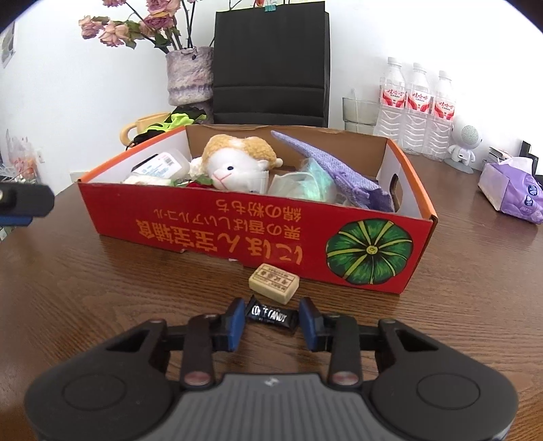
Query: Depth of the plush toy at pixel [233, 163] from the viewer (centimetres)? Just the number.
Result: 26.3
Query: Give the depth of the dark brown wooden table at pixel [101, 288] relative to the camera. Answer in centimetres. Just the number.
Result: 18.3
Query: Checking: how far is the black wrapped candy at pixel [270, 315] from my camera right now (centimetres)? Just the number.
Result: 16.1
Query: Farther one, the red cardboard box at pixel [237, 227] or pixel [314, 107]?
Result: pixel [314, 107]
